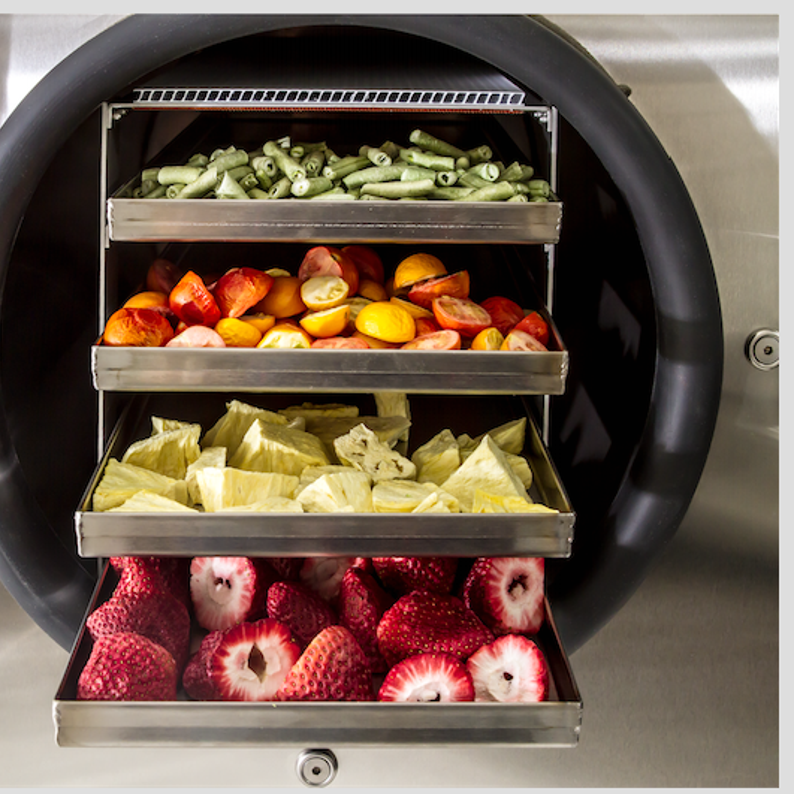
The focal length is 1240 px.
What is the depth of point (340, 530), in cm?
46.8
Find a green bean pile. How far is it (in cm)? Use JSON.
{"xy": [347, 174], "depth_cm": 51.7}
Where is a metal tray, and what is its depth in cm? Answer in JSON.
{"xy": [317, 718], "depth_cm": 45.4}
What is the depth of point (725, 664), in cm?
58.4
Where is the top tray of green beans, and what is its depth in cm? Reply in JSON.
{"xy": [341, 196], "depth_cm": 49.2}
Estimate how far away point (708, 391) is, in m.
0.498
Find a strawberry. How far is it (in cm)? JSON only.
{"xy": [429, 627], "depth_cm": 48.3}
